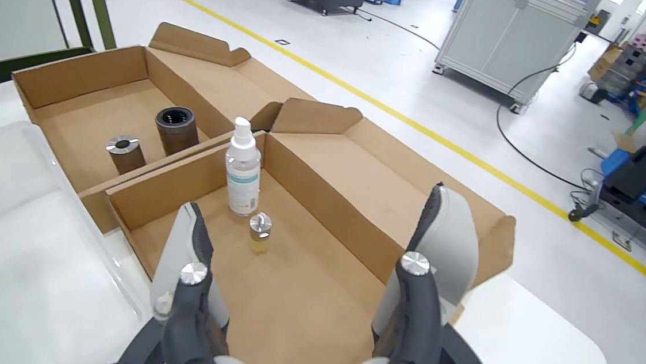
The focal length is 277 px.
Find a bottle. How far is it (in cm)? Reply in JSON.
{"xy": [243, 177], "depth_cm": 31.8}
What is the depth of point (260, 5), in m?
3.275
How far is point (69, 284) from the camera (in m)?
0.284
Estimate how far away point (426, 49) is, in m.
3.356
